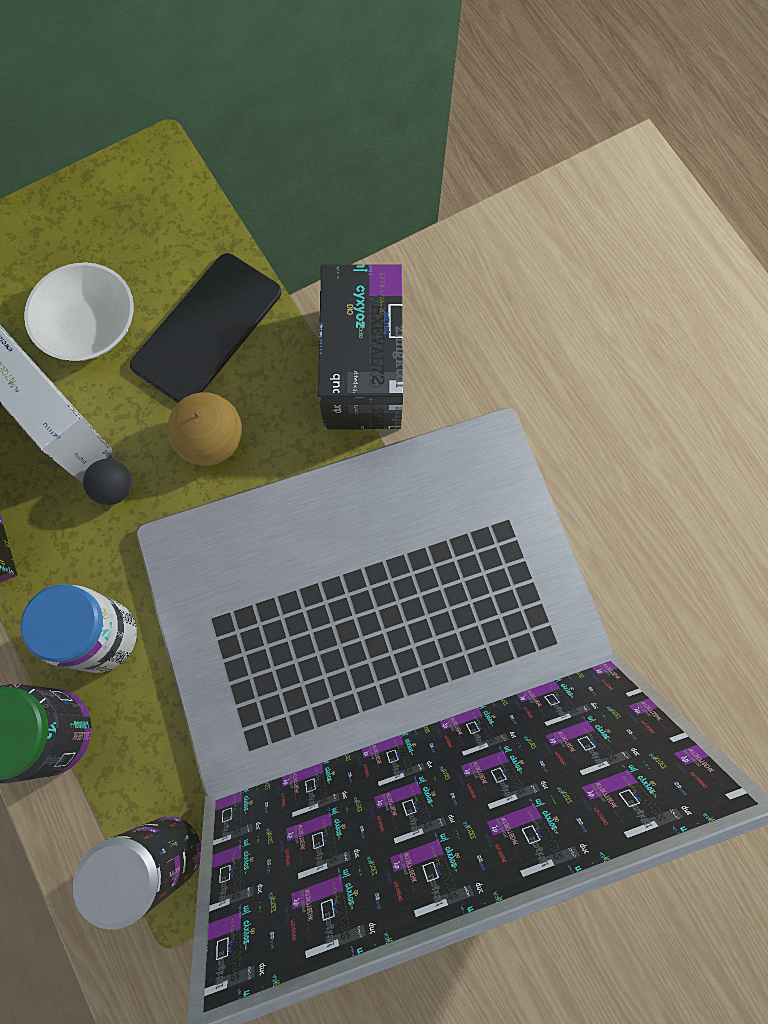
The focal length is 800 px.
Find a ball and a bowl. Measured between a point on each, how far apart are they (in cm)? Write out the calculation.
Ball: pixel (107, 482), depth ≈ 66.7 cm
Bowl: pixel (79, 311), depth ≈ 74.5 cm
Offset across the image ≈ 17.0 cm
Depth offset = 74.5 − 66.7 = 7.8 cm
Total distance = √(offset across the image² + depth offset²) = √(17.0² + 7.8²) = 18.7 cm
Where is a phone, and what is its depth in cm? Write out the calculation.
Location: (206, 328)
Edge pixels: (156, 387), (255, 269)
Apparent span = √((255 − 156)² + (387 − 269)²) = 154 px
Physical span ≈ 14.5 cm
Distance = focal length × physical span / apparent span = 800 × 14.5 / 154 = 75.3 cm
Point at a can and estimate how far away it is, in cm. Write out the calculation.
Location: (135, 871)
Edge pixels: (111, 838), (161, 901)
Apparent span = √((161 − 111)² + (901 − 838)²) = 80 px
Physical span ≈ 5.2 cm
Distance = focal length × physical span / apparent span = 800 × 5.2 / 80 = 52.0 cm
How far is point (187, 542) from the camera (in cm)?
68.1
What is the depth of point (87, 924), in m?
0.616
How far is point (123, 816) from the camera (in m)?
0.636
